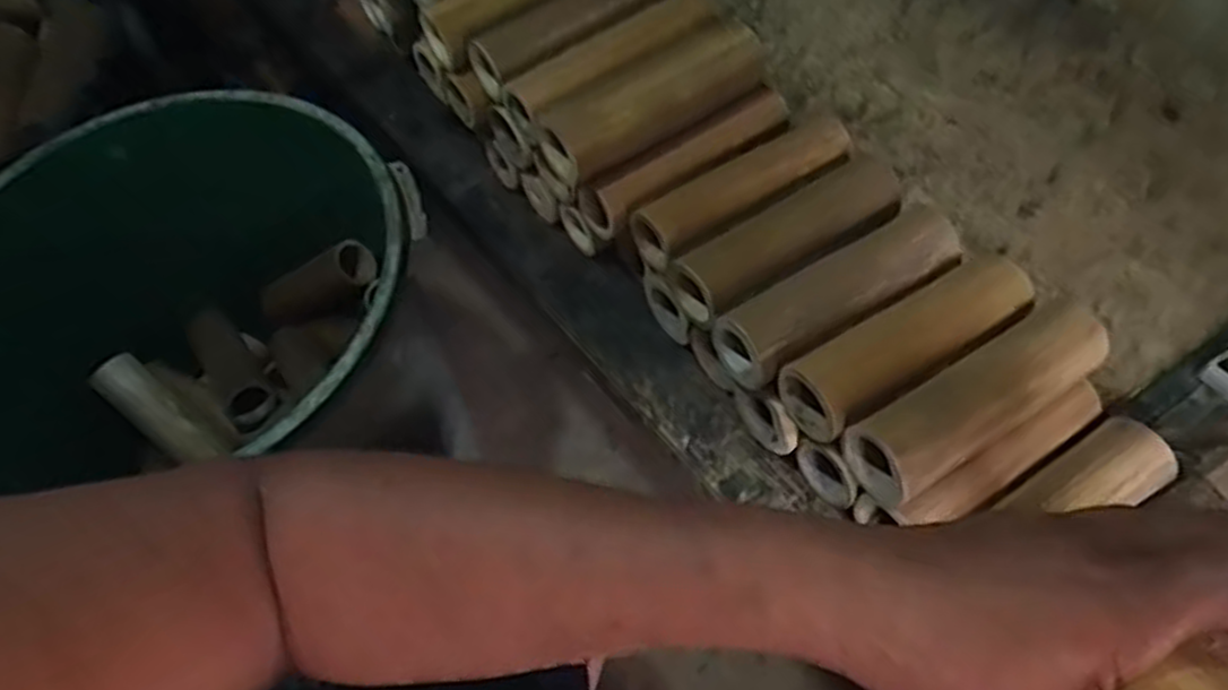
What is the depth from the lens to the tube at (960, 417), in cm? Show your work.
Edges: (855, 479), (1101, 323)
True span across the view ≈ 18.4 cm
Span in pixels = √((1101 - 855)² + (479 - 323)²) = 291 px
Focal length ≈ 850 px
Depth = focal length × true span / span in pixels = 850 × 18.4 / 291 = 53.7 cm
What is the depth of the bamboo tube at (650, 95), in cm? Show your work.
Edges: (544, 158), (759, 46)
True span across the view ≈ 18.1 cm
Span in pixels = √((759 - 544)² + (158 - 46)²) = 242 px
Depth = focal length × true span / span in pixels = 850 × 18.1 / 242 = 63.6 cm
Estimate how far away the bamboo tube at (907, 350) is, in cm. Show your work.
Edges: (789, 415), (1017, 265)
True span across the view ≈ 18.2 cm
Span in pixels = √((1017 - 789)² + (415 - 265)²) = 273 px
Depth = focal length × true span / span in pixels = 850 × 18.2 / 273 = 56.7 cm
